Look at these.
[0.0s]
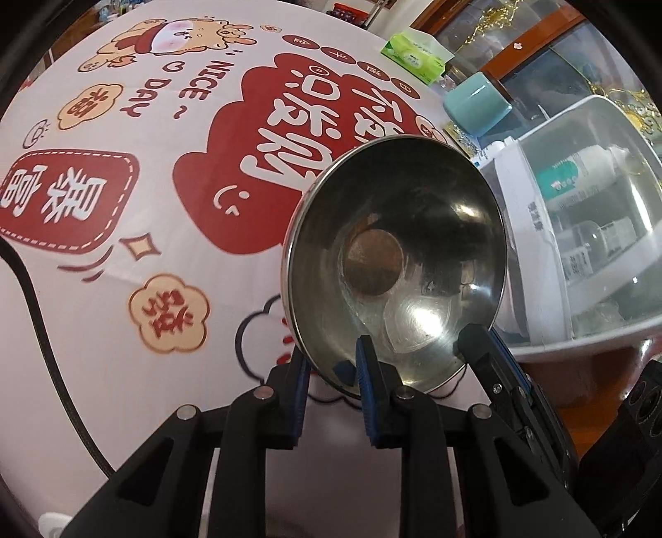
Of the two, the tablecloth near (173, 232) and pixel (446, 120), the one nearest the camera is the tablecloth near (173, 232).
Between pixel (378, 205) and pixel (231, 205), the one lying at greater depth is pixel (231, 205).
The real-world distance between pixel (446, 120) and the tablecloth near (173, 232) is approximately 48.4 centimetres.
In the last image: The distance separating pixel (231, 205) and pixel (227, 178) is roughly 2.4 centimetres.
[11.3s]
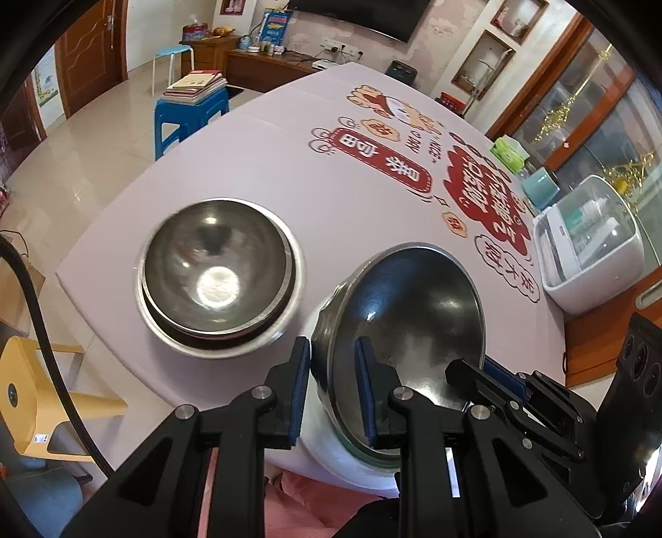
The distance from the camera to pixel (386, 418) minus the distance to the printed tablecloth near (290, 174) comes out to -26.6 centimetres.
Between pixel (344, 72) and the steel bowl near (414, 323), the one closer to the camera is the steel bowl near (414, 323).
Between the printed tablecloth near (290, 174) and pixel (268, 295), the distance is 21.7 centimetres.
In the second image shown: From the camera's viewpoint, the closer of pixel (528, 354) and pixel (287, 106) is pixel (528, 354).
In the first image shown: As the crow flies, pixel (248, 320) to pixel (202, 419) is 9.7 centimetres.
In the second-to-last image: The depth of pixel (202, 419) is 6.5 centimetres.
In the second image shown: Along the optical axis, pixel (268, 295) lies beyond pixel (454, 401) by 6.2 centimetres.
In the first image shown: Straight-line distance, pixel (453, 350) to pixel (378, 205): 9.3 centimetres.
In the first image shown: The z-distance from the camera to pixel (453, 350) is 13.3 centimetres.
